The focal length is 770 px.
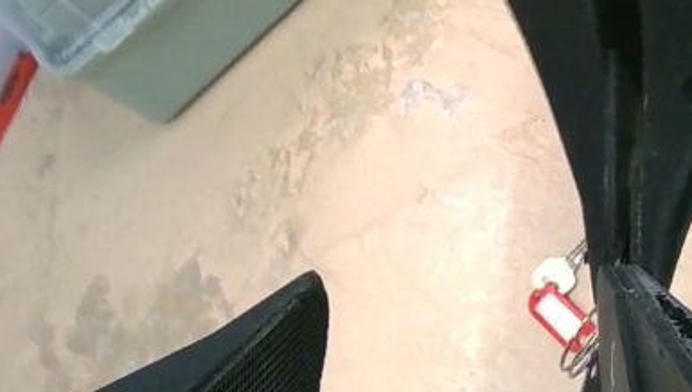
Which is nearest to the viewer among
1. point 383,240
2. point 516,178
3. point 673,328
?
point 673,328

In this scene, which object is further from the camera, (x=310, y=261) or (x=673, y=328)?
(x=310, y=261)

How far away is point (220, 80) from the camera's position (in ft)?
2.27

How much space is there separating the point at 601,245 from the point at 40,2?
49.2 cm

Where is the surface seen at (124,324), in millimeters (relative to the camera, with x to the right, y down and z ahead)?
(-158, 94, 624)

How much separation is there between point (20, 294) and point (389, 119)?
335 millimetres

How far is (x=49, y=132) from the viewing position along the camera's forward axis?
2.521ft

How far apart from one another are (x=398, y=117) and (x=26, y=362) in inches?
13.34

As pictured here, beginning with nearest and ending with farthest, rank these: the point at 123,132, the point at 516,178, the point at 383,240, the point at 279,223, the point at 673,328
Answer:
the point at 673,328
the point at 516,178
the point at 383,240
the point at 279,223
the point at 123,132

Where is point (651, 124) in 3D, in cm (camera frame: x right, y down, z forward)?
(6.6, -1.5, 15.9)

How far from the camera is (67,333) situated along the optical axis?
64.7 centimetres

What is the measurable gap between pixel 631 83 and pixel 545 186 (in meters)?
0.35

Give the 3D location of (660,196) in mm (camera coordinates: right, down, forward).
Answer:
(72, 1, 168)

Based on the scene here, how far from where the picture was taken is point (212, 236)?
0.62 metres

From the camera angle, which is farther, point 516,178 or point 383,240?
point 383,240

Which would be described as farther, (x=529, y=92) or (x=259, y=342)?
(x=529, y=92)

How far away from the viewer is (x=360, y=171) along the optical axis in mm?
577

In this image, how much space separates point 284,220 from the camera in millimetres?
592

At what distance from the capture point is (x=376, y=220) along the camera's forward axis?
0.55 meters

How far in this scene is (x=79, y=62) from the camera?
0.60 meters

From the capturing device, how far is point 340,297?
54.2 cm

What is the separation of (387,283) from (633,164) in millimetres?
365

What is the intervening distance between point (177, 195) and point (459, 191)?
9.60 inches
